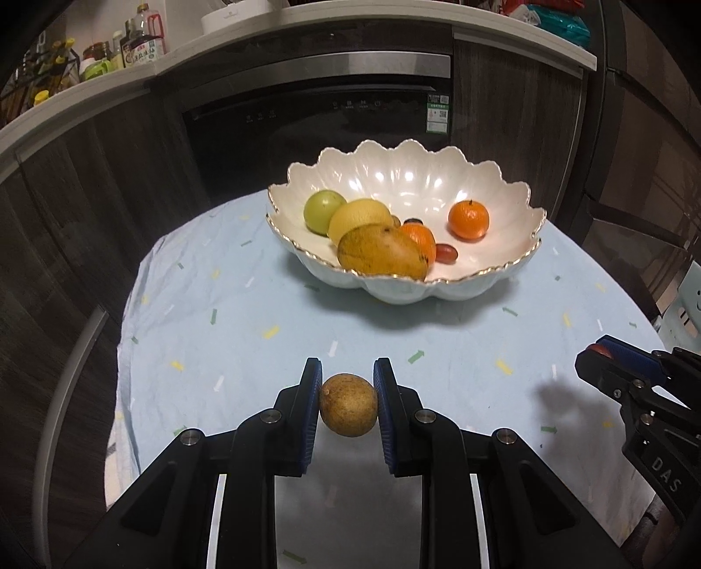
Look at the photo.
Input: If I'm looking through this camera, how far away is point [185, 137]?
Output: 19 inches
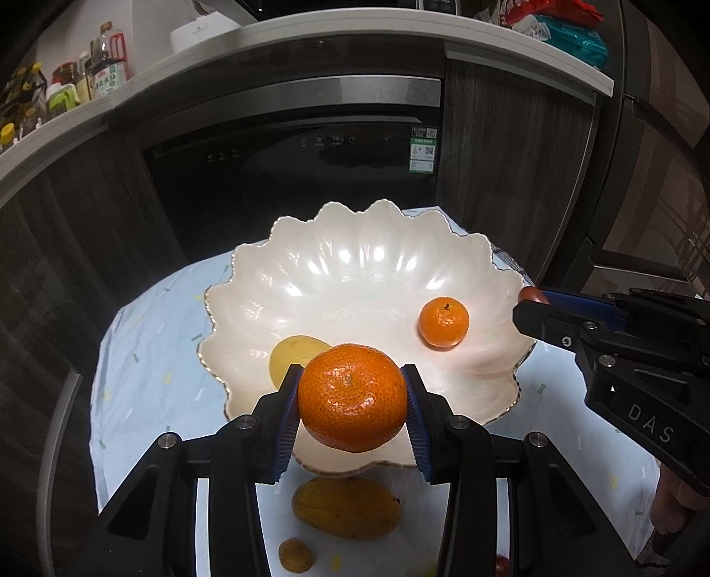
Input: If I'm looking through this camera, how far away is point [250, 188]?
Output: 19 inches
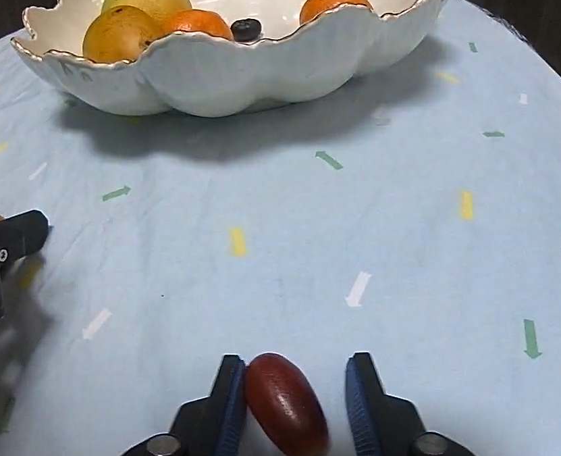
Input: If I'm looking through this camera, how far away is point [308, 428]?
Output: 4 inches
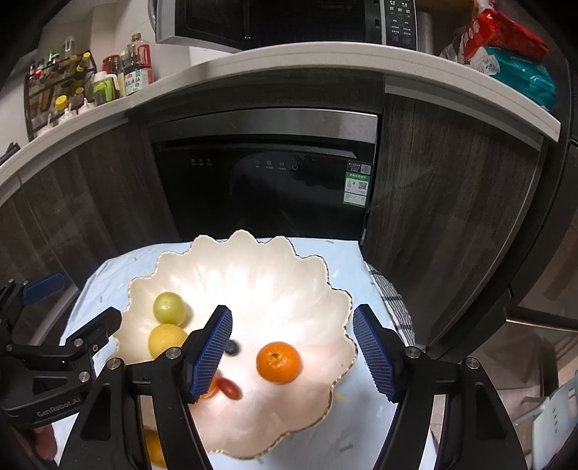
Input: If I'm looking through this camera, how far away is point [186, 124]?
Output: 17 inches
